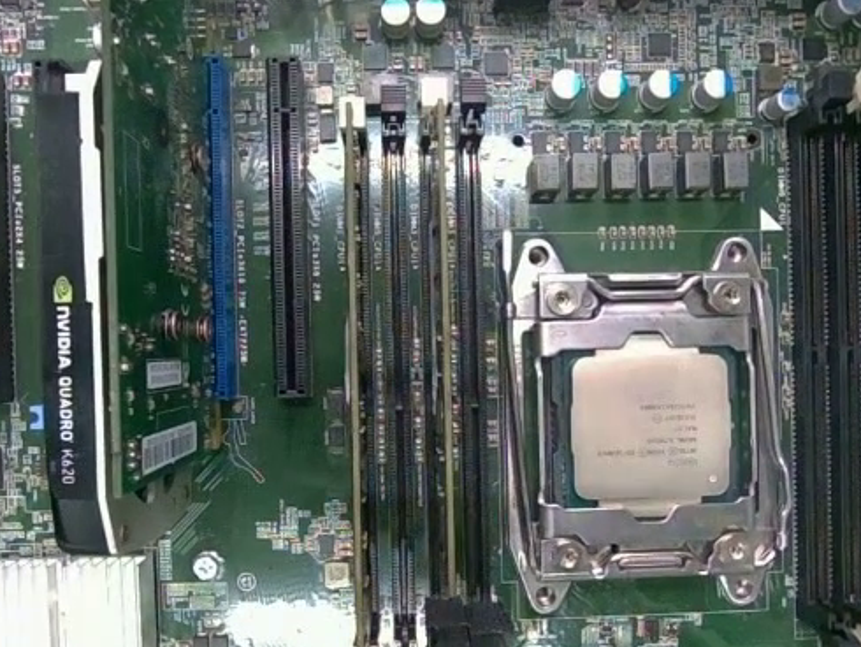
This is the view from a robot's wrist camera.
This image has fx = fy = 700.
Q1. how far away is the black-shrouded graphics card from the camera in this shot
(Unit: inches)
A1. 4.8 inches

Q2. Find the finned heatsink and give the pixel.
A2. (55,639)

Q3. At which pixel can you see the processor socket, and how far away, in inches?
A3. (647,421), 7.4 inches

